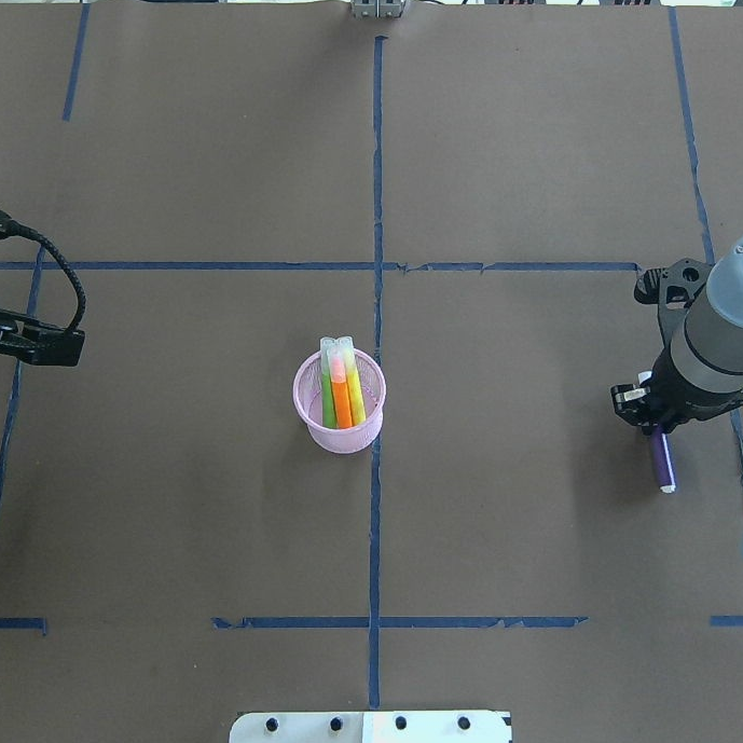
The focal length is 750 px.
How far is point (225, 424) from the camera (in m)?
0.827
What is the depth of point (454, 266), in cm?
89.8
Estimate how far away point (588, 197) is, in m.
0.935
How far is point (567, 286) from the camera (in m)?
0.892
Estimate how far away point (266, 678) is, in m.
0.738
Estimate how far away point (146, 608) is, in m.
0.759
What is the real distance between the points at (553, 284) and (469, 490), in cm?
26.8
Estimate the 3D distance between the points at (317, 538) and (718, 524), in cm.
42.1
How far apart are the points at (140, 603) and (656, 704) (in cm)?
51.9
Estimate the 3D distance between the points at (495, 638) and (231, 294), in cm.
47.9
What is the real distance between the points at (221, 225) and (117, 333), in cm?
17.9
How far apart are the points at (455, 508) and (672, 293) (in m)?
0.308
